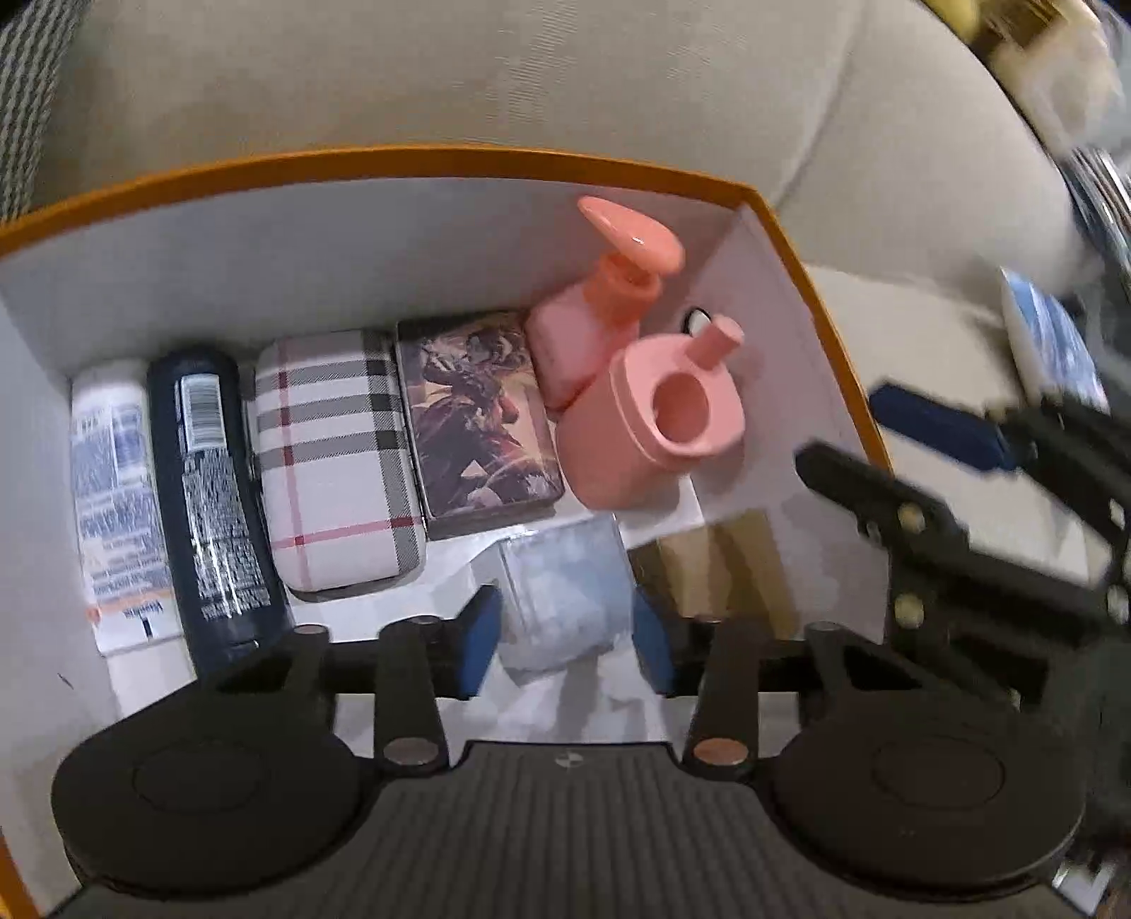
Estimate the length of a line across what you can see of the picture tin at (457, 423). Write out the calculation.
Actual span: about 5.6 cm
Endpoints: (408, 434), (542, 406)
Span in pixels = sqrt((542 - 408)^2 + (434 - 406)^2) = 137 px
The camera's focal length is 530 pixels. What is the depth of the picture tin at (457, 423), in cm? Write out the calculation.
Depth = focal length * actual span / span in pixels = 530 * 5.6 / 137 = 21.7 cm
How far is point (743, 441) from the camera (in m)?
0.225
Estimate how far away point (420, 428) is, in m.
0.196
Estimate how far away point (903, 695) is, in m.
0.063
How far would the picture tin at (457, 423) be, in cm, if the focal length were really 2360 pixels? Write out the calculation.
Depth = focal length * actual span / span in pixels = 2360 * 5.6 / 137 = 96.5 cm
